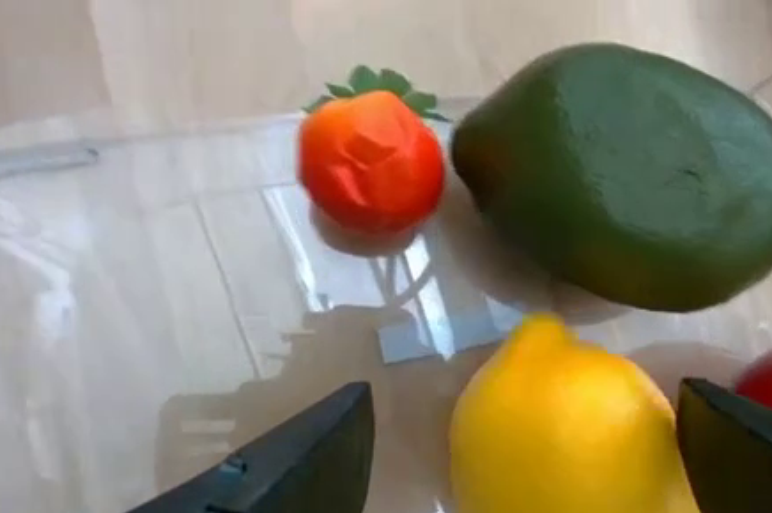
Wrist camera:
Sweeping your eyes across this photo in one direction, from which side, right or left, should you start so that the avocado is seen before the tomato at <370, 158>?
right
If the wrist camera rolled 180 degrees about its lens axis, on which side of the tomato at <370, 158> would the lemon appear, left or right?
left
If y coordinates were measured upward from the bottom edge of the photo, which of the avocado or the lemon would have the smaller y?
the lemon
